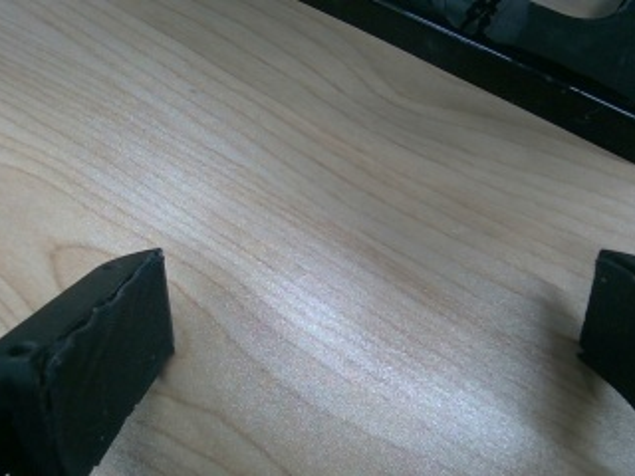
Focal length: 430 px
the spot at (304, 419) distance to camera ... 9 centimetres
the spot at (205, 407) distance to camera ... 9 centimetres
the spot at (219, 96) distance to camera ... 13 centimetres
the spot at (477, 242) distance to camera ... 11 centimetres
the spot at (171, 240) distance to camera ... 11 centimetres
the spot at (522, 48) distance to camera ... 12 centimetres
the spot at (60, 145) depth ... 12 centimetres
